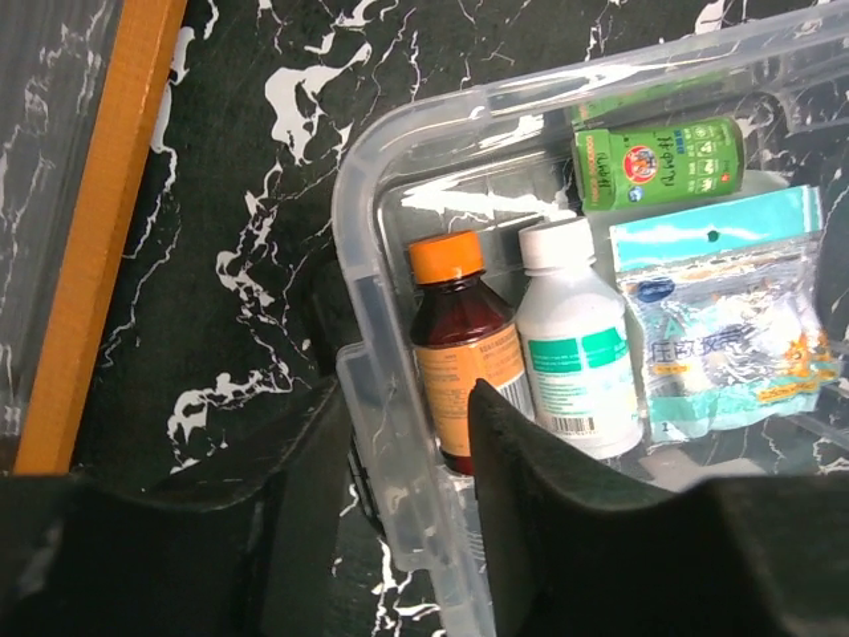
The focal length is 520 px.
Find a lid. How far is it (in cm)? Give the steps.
Position in the image: (446, 258)
Edge pixels: (413, 265), (481, 248)
Span in the image = sqrt((481 - 413)^2 + (265 - 248)^2) = 70 px
Actual span ≈ 2.8 cm
Distance from the camera = focal length * actual span / span in the image = 520 * 2.8 / 70 = 20.8 cm
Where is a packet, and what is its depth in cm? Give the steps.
Position in the image: (714, 279)
Edge pixels: (711, 206), (756, 421)
Span in the image = sqrt((756 - 711)^2 + (421 - 206)^2) = 220 px
Actual span ≈ 9.2 cm
Distance from the camera = focal length * actual span / span in the image = 520 * 9.2 / 220 = 21.7 cm
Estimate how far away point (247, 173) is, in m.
0.227
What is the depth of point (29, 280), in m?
0.221
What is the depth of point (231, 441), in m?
0.250
